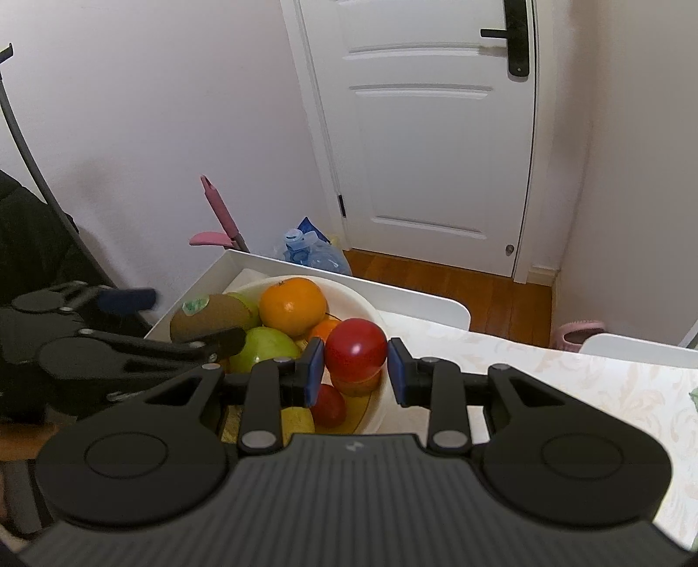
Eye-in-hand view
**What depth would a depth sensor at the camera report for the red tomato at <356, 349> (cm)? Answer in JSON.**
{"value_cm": 13.3}

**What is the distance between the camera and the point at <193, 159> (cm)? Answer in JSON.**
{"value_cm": 76.5}

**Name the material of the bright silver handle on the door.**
The door handle is black, not bright silver.

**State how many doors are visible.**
There is one door.

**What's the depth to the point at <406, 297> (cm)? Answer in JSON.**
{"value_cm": 27.6}

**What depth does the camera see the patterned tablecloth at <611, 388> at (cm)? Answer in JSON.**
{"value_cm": 19.4}

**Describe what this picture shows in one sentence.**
A black gripper holds a round red tomato or similar fruit above a plate of assorted fruit on a white patterned table, with a white door in the background.

